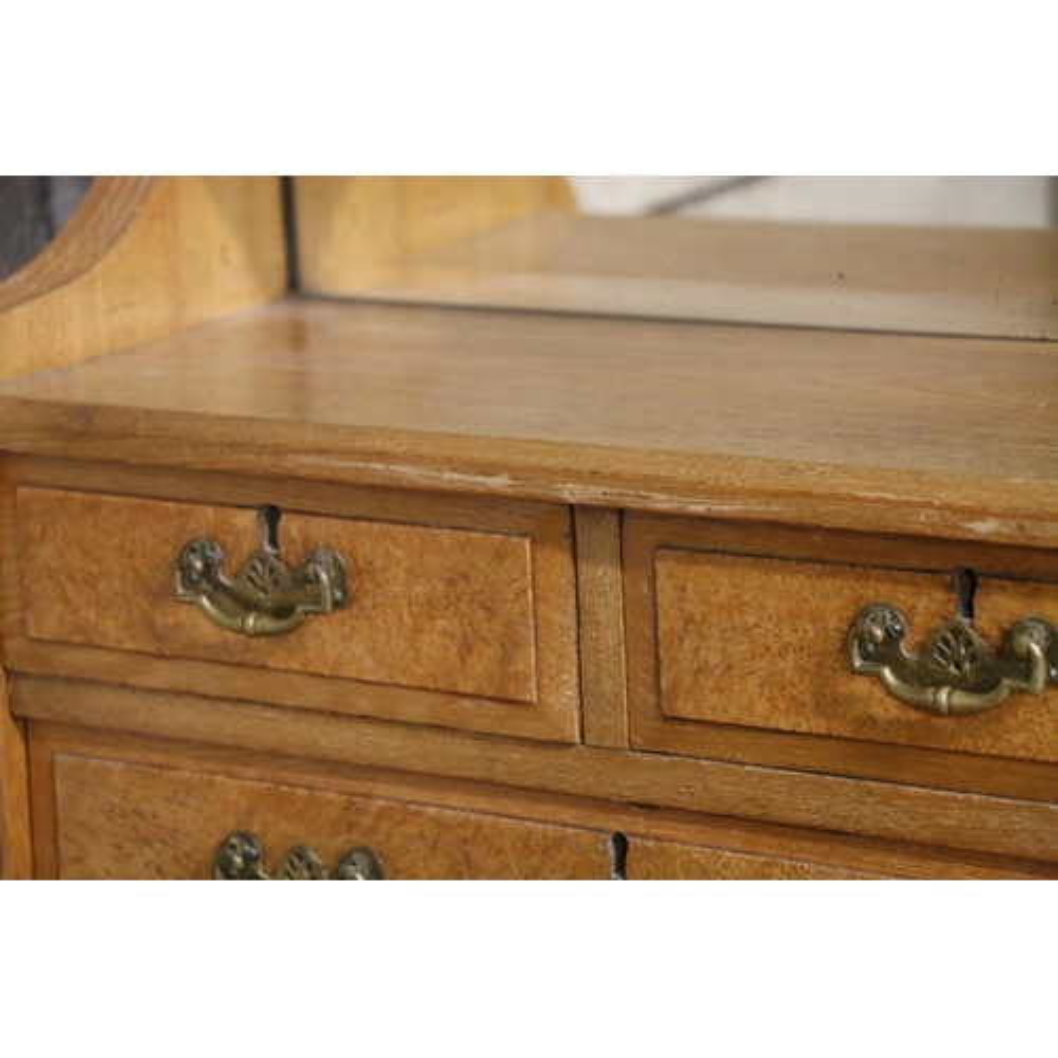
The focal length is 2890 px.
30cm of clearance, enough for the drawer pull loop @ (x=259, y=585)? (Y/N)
Y.

